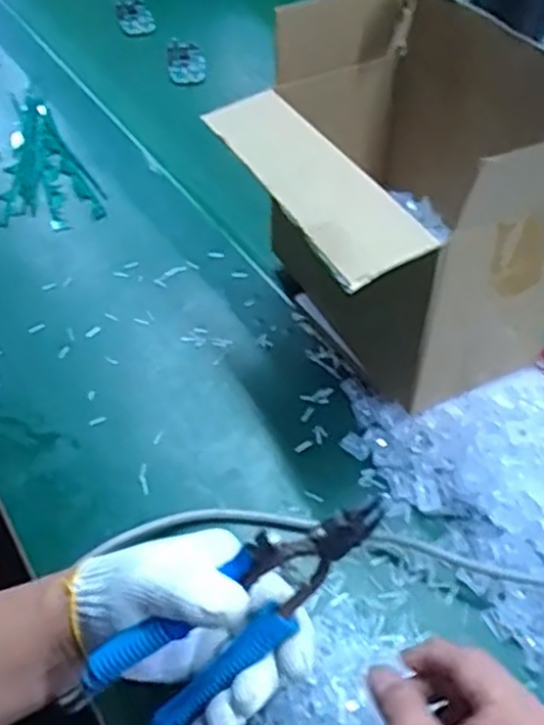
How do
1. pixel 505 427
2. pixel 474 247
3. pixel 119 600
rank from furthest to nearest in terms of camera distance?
pixel 505 427
pixel 474 247
pixel 119 600

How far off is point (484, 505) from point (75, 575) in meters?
0.273

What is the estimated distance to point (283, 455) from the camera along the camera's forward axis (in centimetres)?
59.5

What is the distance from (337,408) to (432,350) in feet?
0.328

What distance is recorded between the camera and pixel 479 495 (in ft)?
1.774

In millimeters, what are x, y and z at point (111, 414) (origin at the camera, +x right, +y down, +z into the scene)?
(-129, 42, 616)

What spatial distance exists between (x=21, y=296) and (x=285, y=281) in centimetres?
24.2

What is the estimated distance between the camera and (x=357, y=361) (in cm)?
66.5

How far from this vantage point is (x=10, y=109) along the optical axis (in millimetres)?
909

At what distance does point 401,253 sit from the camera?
1.526 feet

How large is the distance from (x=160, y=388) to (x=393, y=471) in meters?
0.198

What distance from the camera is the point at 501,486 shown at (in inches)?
21.12

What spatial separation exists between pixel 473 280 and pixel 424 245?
64 mm

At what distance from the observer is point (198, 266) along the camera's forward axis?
72.5 cm

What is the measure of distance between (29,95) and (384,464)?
0.627 metres

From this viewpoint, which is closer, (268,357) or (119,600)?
(119,600)

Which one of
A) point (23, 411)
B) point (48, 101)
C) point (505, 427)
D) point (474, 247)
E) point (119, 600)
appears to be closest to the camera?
point (119, 600)

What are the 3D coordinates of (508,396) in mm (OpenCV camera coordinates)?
(181, 25, 609)

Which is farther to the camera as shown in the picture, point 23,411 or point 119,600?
point 23,411

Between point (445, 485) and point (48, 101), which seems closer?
point (445, 485)

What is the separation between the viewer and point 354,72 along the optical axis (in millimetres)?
632

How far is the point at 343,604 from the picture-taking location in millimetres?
516

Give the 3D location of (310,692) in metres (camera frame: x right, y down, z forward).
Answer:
(0.022, 0.196, 0.471)
